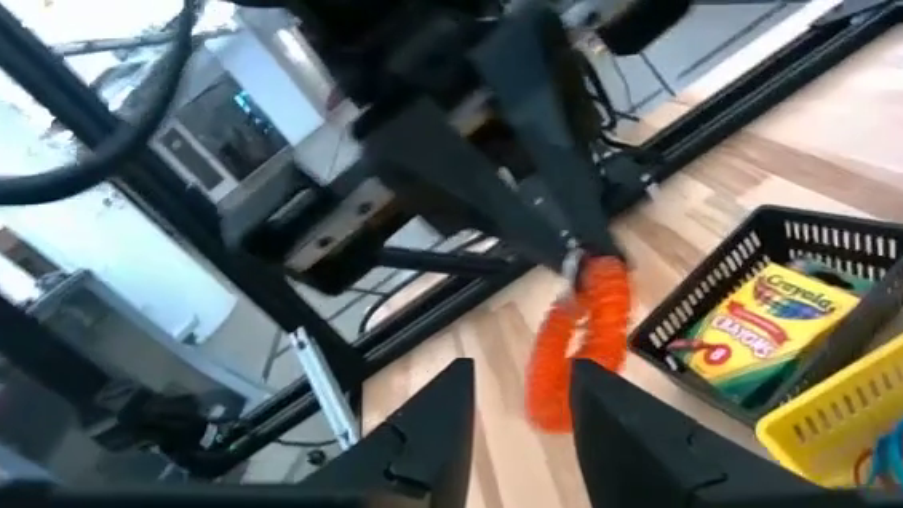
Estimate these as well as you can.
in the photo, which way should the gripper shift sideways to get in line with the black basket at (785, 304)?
right
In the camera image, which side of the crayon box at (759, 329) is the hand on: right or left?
left
